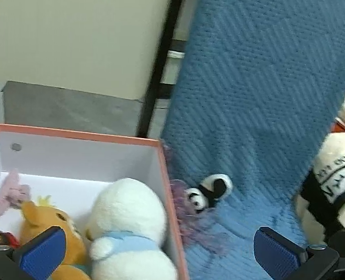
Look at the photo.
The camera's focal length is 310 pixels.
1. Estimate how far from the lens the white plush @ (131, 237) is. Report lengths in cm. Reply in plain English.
The camera is separated from the white plush @ (131, 237) by 37.8 centimeters.
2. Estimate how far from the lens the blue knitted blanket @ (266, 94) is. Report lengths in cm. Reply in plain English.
The camera is separated from the blue knitted blanket @ (266, 94) by 56.4 centimeters.
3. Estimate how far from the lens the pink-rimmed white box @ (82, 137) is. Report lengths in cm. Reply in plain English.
The camera is separated from the pink-rimmed white box @ (82, 137) by 54.3 centimeters.
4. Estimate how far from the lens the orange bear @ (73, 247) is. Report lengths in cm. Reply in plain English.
The camera is separated from the orange bear @ (73, 247) by 35.7 centimeters.
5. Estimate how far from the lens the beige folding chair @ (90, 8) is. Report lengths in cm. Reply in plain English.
The camera is separated from the beige folding chair @ (90, 8) by 47.5 centimeters.
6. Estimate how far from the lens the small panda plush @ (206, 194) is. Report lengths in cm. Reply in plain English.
The camera is separated from the small panda plush @ (206, 194) by 59.9 centimeters.
